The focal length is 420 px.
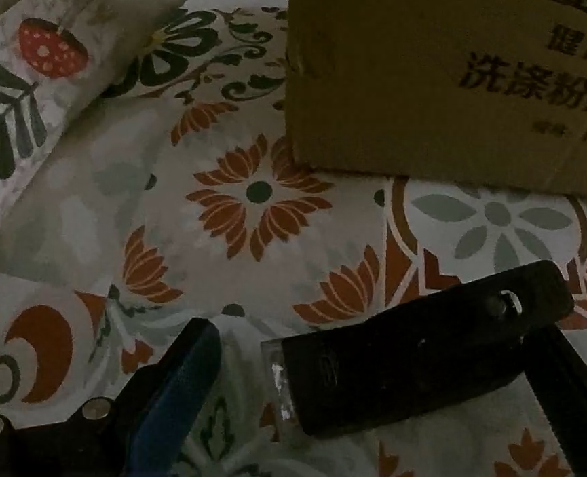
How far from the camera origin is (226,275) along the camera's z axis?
0.137 metres

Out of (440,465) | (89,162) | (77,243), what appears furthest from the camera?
(89,162)

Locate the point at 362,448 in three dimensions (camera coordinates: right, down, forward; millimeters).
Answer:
(17, 60, 107)

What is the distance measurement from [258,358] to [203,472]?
3.9 centimetres

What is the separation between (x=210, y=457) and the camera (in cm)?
10.6

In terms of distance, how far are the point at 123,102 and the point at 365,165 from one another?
12.3 cm

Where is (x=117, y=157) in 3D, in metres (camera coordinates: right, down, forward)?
(-0.077, -0.033, 0.166)

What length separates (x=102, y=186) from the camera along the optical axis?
0.158m

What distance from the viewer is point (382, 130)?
0.428ft

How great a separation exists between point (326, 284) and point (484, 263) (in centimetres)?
5.7

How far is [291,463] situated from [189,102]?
154 mm

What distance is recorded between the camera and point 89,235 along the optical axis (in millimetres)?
146

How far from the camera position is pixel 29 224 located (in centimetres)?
14.9

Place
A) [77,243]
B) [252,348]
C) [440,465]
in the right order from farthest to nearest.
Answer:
1. [77,243]
2. [252,348]
3. [440,465]

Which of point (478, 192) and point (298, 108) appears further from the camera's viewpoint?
point (478, 192)

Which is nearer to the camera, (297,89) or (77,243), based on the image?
(297,89)

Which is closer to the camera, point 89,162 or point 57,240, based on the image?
point 57,240

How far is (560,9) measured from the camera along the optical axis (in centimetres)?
8.0

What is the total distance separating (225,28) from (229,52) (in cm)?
2.7

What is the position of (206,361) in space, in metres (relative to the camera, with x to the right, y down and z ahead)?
(-0.024, 0.033, 0.109)

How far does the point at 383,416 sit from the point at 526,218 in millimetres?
99

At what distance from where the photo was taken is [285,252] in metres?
0.141

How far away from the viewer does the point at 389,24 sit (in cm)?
9.7
